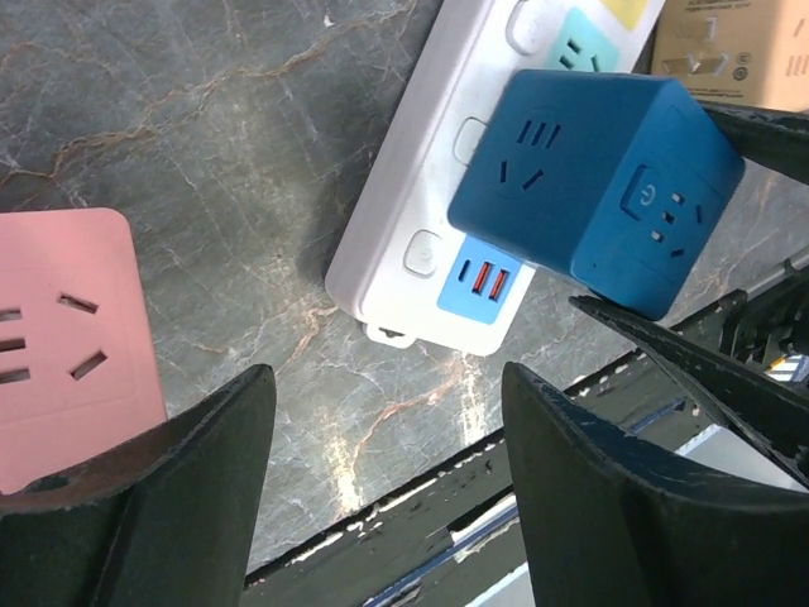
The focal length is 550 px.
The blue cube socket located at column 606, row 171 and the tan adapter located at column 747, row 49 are 13.5 centimetres apart.
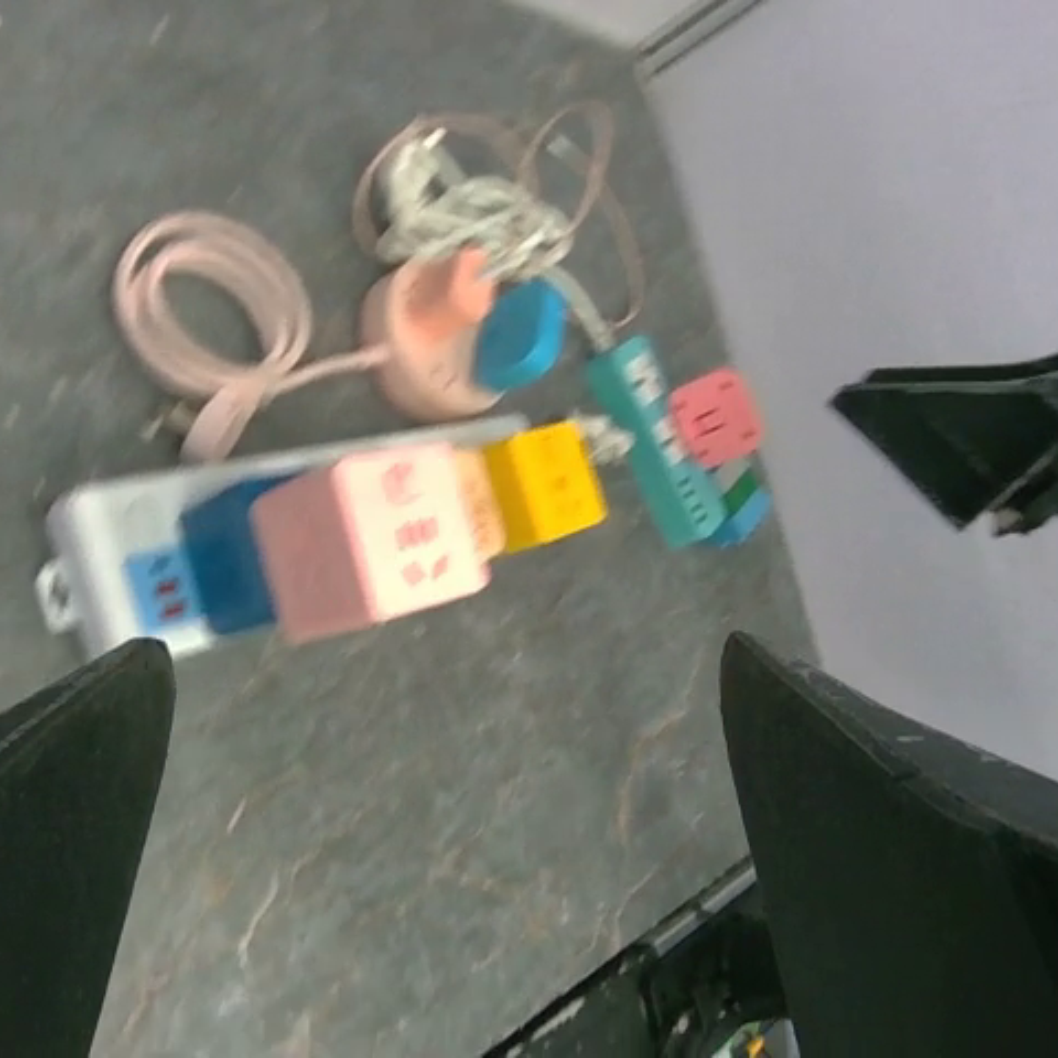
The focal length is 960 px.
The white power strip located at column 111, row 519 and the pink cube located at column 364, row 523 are 12.7 centimetres apart.
